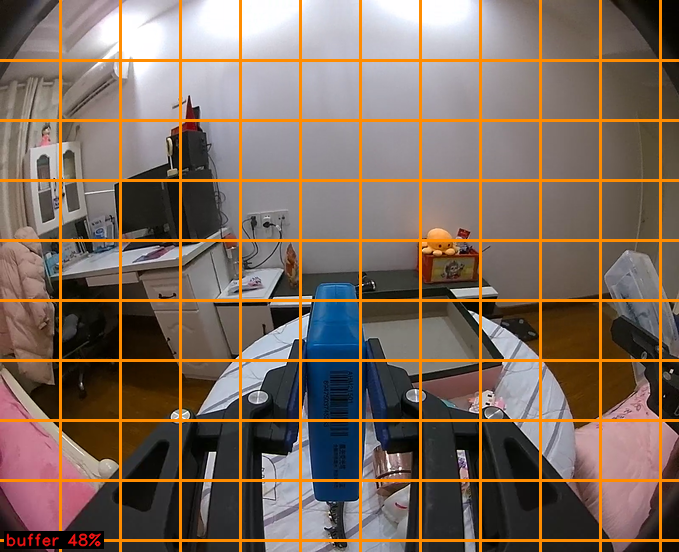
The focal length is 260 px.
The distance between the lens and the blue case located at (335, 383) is 3.8 inches.
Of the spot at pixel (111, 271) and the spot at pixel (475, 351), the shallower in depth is the spot at pixel (475, 351).
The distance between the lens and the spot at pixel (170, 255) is 41.2 inches.
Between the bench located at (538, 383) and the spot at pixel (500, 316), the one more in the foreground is the bench located at (538, 383).
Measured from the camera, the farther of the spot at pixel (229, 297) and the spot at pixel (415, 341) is the spot at pixel (229, 297).
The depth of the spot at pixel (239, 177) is 53.7 inches.
